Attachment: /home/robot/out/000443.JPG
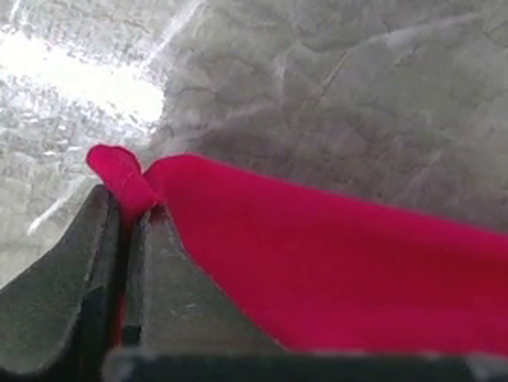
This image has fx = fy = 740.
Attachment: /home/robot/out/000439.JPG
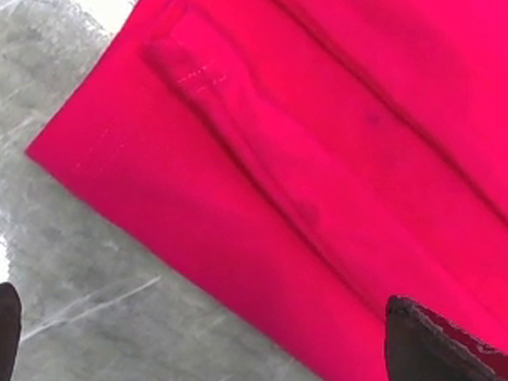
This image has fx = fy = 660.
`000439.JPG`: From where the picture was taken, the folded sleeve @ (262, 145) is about 238mm away.
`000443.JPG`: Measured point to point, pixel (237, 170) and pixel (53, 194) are 51mm apart.
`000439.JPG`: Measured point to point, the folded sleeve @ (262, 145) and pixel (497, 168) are 93mm apart.
